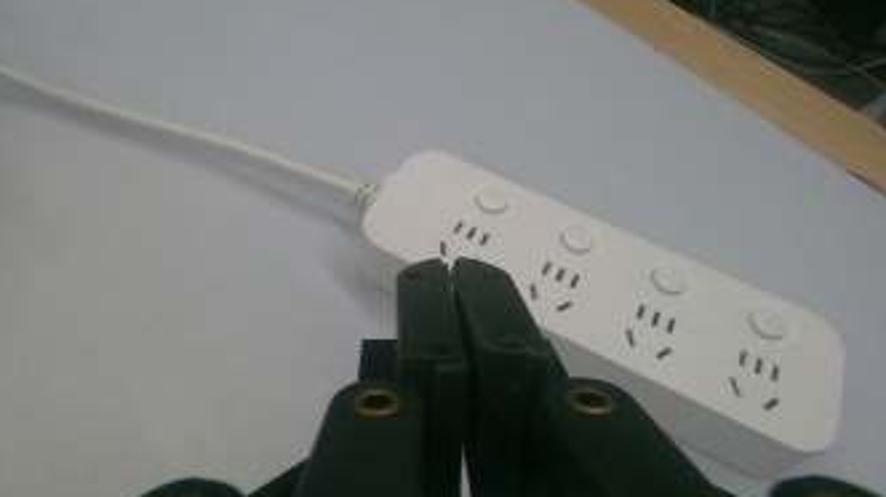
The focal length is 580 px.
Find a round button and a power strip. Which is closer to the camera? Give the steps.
Round button: pixel (492, 199), depth: about 26.2 cm
Power strip: pixel (719, 354), depth: about 22.4 cm
Depths: 22.4 < 26.2
Answer: power strip
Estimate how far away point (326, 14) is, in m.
0.392
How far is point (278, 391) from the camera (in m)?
0.238
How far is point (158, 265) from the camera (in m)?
0.268
